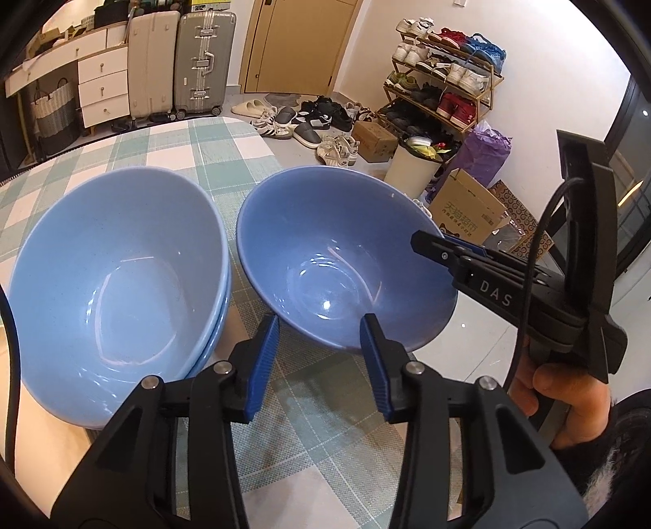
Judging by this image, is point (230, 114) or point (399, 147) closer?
point (399, 147)

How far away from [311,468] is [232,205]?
0.314m

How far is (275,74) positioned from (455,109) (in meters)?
1.854

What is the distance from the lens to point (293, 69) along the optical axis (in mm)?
2146

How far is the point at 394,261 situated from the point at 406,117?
1938 mm

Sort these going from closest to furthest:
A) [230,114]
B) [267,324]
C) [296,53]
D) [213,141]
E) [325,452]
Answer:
[267,324], [325,452], [213,141], [230,114], [296,53]

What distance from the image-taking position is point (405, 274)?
22.6cm

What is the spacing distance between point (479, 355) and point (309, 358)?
106.7 centimetres

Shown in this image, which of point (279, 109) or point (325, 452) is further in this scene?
point (279, 109)

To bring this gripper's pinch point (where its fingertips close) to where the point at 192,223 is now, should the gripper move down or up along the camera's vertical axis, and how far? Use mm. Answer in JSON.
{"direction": "up", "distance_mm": 59}

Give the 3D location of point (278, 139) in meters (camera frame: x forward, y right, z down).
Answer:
(1.557, -0.269, -0.783)

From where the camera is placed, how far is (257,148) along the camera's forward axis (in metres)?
0.425

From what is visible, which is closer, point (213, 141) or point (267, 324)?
point (267, 324)

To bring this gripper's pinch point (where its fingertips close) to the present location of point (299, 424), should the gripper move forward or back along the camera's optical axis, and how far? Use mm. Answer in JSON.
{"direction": "forward", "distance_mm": 43}

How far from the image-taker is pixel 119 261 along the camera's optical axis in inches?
7.44

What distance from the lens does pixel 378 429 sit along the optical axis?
184 mm

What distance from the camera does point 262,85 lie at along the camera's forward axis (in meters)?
2.153

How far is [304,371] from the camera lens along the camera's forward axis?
0.676ft

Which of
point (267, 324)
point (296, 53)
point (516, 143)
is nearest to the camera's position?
point (267, 324)

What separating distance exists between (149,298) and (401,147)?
1451 mm

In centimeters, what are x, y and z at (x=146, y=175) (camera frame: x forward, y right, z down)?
(16.6, -14.5, -6.6)

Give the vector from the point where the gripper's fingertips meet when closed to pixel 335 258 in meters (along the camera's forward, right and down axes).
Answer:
(0.111, 0.017, -0.031)

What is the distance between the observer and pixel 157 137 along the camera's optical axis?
388 millimetres

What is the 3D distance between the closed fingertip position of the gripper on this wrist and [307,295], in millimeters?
82

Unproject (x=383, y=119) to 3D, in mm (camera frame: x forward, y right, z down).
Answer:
(1831, 540, -1139)

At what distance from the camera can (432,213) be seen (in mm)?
1352

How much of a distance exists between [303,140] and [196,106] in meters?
0.932
